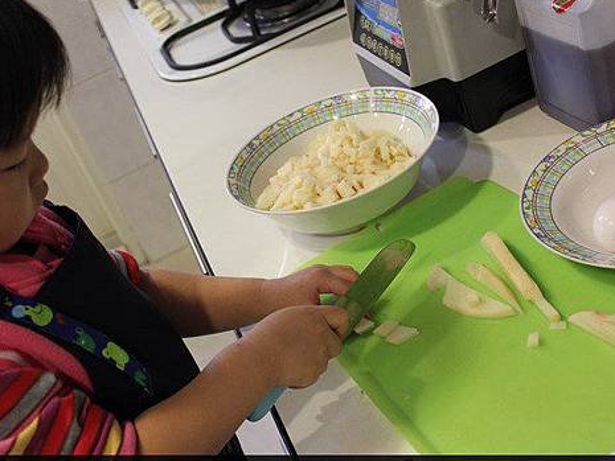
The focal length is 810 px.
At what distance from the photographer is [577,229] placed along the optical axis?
773 millimetres

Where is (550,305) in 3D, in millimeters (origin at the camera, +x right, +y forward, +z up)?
(210, 709, -65)

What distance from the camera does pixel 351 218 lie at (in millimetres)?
885

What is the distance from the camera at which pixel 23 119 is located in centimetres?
63

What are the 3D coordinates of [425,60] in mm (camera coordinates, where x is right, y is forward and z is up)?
(140, 968, 203)

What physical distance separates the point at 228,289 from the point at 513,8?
0.46m

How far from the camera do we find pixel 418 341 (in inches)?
28.8

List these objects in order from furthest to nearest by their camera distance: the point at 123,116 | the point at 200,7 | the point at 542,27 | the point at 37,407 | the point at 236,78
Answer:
the point at 123,116
the point at 200,7
the point at 236,78
the point at 542,27
the point at 37,407

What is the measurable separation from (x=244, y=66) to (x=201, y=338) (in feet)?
3.04

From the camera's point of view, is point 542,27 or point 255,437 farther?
point 255,437

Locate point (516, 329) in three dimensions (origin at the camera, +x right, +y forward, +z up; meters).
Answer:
(0.18, 0.70, -0.08)

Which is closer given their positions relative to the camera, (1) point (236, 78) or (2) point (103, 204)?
(1) point (236, 78)

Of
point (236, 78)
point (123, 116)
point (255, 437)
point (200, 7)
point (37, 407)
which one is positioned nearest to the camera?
point (37, 407)

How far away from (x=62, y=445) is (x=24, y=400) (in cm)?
5

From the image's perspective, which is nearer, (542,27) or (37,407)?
(37,407)

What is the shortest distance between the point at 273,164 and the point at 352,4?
25 cm

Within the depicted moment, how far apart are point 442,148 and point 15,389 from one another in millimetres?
593

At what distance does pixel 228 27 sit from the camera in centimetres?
153

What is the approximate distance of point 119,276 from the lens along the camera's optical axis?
0.83 m

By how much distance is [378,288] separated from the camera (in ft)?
2.56

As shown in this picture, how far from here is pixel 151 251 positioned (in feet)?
8.20

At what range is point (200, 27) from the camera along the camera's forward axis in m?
1.58

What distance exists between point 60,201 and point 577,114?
70.8 inches
